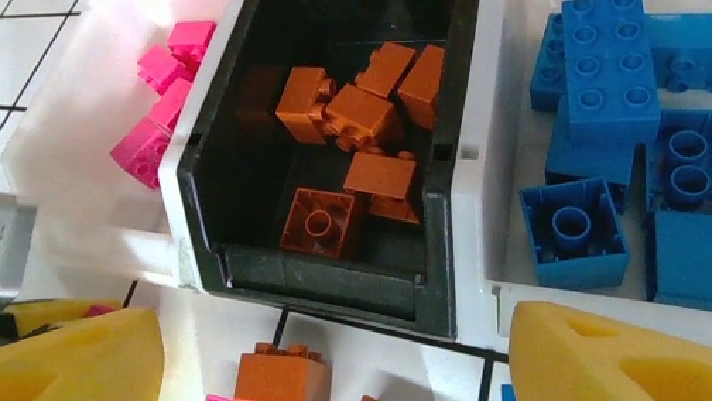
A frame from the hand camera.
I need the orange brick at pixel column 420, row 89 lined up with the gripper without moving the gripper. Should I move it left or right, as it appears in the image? Left.
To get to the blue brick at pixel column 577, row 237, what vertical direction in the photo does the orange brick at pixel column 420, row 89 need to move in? Down.
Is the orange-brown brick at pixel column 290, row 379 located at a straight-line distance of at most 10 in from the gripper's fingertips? Yes.
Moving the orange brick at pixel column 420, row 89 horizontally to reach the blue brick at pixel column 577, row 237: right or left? Right.
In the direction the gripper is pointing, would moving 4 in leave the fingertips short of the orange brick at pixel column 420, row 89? Yes.
